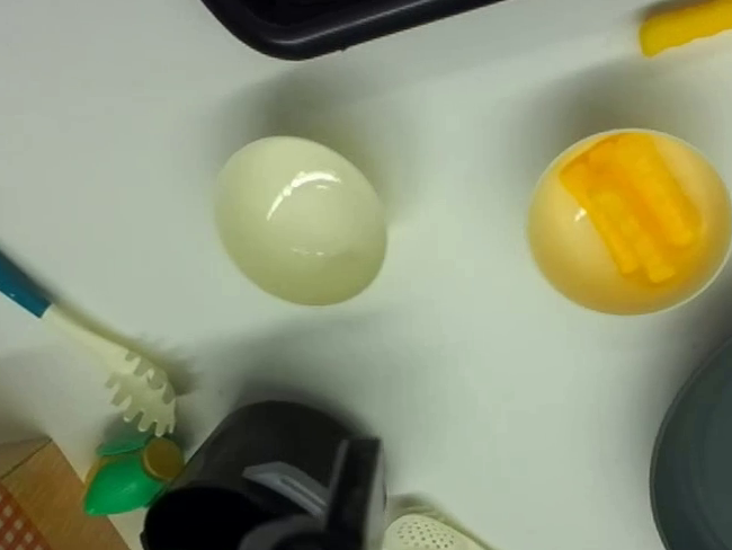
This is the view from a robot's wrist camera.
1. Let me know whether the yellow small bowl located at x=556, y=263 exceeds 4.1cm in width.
yes
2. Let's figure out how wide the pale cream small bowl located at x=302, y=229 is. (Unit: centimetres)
8.0cm
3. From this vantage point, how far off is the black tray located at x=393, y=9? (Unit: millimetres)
308mm
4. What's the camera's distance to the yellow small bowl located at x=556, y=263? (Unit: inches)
14.0in
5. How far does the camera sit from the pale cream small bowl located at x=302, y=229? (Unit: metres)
0.405m
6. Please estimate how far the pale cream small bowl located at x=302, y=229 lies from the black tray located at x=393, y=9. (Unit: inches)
5.0in
